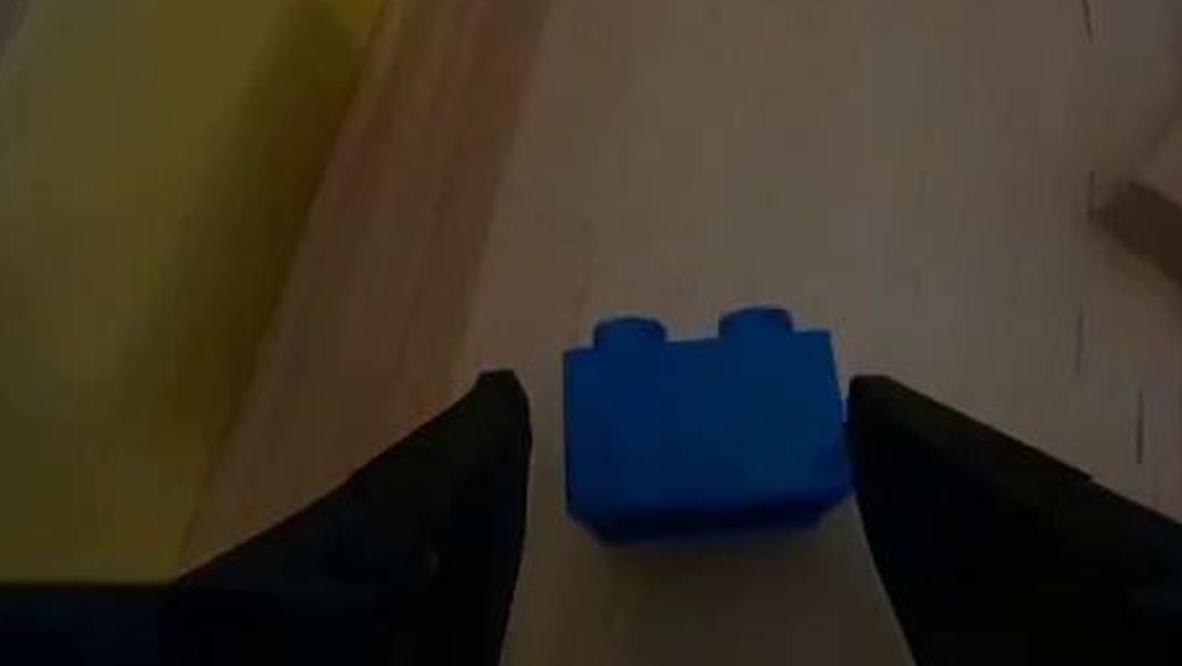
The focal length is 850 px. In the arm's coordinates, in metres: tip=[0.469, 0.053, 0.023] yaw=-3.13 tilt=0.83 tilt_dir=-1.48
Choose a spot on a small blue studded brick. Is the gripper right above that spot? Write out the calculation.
Small blue studded brick: pixel (703, 423)
Going straight down, the gripper lands at: (702, 419)
Error right in the picture ≈ 0.000 m
Error up in the picture ≈ -0.004 m
Picture right, in the arm's axes = (cos(yaw), sin(yaw)) = (cos(-3.13), sin(-3.13)) = (-1.000, -0.012)
Picture up, in the arm's axes = (-sin(yaw), cos(yaw)) = (0.012, -1.000)
Move = error right × picture right + error up × picture up = 0.000 × (-1.000, -0.012) + (-0.004) × (0.012, -1.000) = (0.000, 0.004) m
Goal = tip + move = (0.469, 0.053) + (0.000, 0.004) = (0.469, 0.057) m
Distance to move = √(0.000² + 0.004²) = 0.004 m
Lined up (within 0.02 m)? 0.004 < 0.02, so yes
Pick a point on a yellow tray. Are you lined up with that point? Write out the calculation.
Yellow tray: pixel (93, 242)
Going straight down, the gripper lands at: (702, 419)
Error right in the picture ≈ -0.068 m
Error up in the picture ≈ 0.014 m
Picture right, in the arm's axes = (cos(yaw), sin(yaw)) = (cos(-3.13), sin(-3.13)) = (-1.000, -0.012)
Picture up, in the arm's axes = (-sin(yaw), cos(yaw)) = (0.012, -1.000)
Move = error right × picture right + error up × picture up = -0.068 × (-1.000, -0.012) + 0.014 × (0.012, -1.000) = (0.068, -0.013) m
Goal = tip + move = (0.469, 0.053) + (0.068, -0.013) = (0.537, 0.040) m
Distance to move = √(0.068² + (-0.013)²) = 0.069 m
Lined up (within 0.02 m)? 0.069 ≥ 0.02, so no
